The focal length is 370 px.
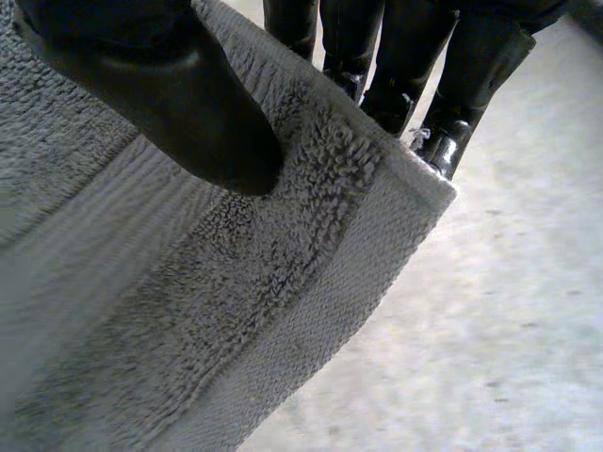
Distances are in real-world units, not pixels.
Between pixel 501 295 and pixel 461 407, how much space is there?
0.203 meters

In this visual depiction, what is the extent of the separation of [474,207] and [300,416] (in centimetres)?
48.7

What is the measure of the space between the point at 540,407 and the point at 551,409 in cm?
1.7

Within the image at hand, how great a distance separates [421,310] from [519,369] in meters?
0.172

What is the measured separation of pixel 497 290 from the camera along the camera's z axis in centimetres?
62.9

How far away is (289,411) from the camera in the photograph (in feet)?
1.619

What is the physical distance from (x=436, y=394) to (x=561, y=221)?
1.437ft

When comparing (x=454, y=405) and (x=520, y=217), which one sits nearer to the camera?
(x=454, y=405)

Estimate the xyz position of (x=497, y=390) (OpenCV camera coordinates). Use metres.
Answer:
(0.298, 0.251, 0.551)

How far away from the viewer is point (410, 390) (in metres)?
0.533

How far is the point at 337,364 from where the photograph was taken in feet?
1.736

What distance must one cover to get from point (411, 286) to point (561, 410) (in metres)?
0.277

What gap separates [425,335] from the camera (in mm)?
573

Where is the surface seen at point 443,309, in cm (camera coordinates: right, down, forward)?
(23.4, 14.0, 59.7)

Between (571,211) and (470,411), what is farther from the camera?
(571,211)

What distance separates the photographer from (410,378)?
540 millimetres

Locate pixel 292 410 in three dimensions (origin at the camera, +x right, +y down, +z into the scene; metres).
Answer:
(-0.008, 0.251, 0.495)

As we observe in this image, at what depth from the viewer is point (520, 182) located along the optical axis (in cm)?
75.0

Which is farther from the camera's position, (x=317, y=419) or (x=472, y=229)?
(x=472, y=229)

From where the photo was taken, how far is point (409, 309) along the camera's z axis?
587 millimetres

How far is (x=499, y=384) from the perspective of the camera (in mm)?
556
